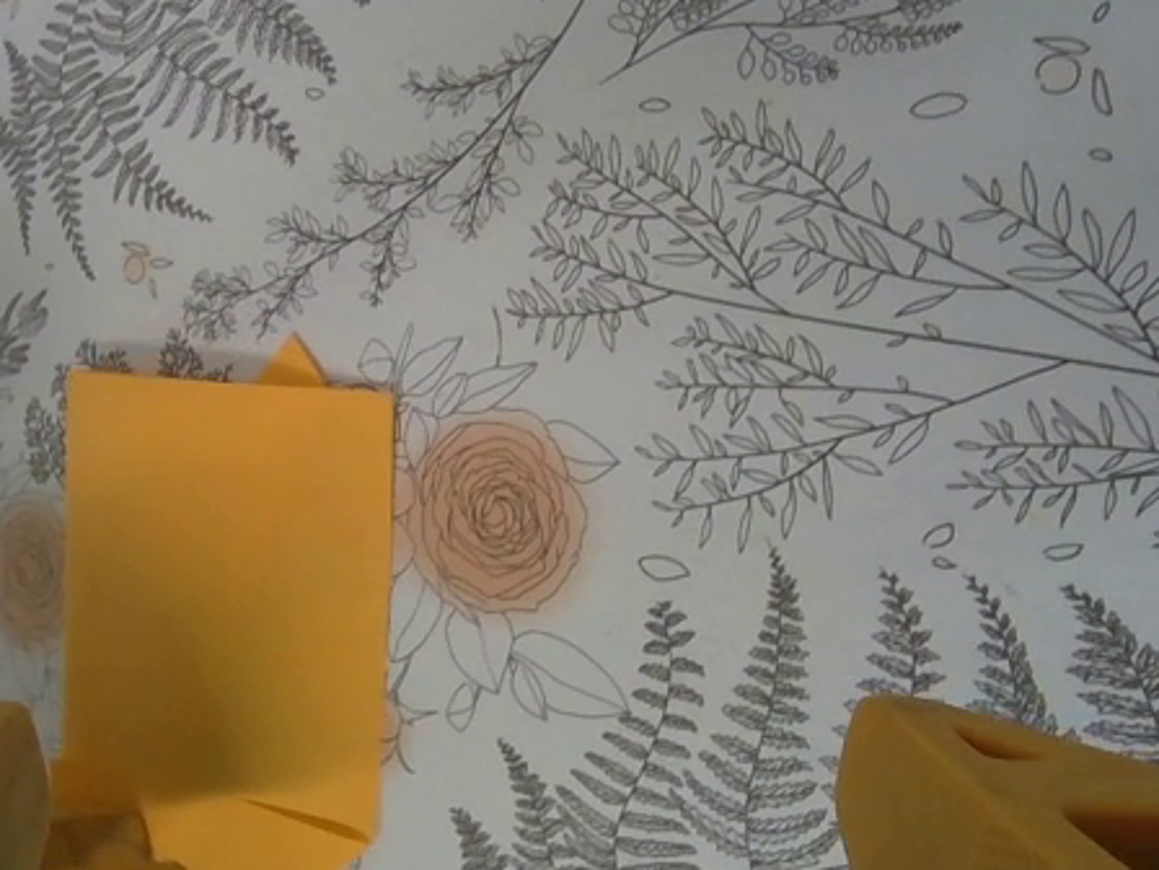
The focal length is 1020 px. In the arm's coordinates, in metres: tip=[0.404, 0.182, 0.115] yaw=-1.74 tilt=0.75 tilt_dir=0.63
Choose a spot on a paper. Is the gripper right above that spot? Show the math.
Paper: pixel (223, 501)
Going straight down, the gripper lands at: (760, 592)
Gap right in the image ≈ -0.122 m
Gap up in the image ≈ 0.013 m
Image right, in the arm's axes = (cos(yaw), sin(yaw)) = (cos(-1.74), sin(-1.74)) = (-0.168, -0.986)
Image up, in the arm's axes = (-sin(yaw), cos(yaw)) = (0.986, -0.168)
Move = gap right × image right + gap up × image up = -0.122 × (-0.168, -0.986) + 0.013 × (0.986, -0.168) = (0.033, 0.118) m
Target = tip + move = (0.404, 0.182) + (0.033, 0.118) = (0.437, 0.300) m
Distance to move = √(0.033² + 0.118²) = 0.123 m
Lined up (within 0.02 m)? 0.123 ≥ 0.02, so no
